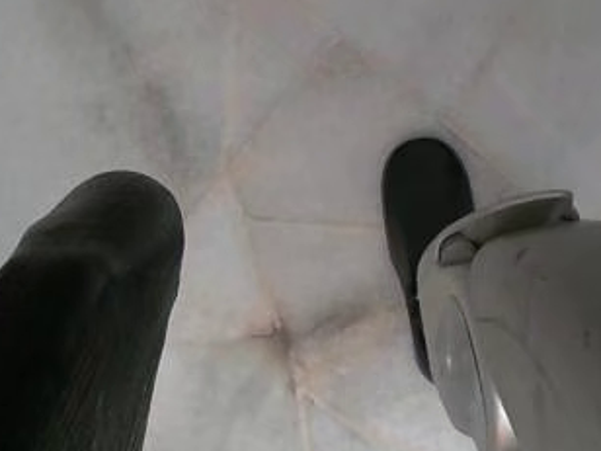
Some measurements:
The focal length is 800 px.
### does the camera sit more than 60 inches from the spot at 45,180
no

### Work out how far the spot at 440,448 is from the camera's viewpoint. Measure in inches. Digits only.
24.2

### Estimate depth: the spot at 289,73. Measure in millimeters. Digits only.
592

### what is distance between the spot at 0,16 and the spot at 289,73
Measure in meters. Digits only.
0.224

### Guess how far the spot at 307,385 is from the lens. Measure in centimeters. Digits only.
62.3

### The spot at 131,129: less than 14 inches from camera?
no

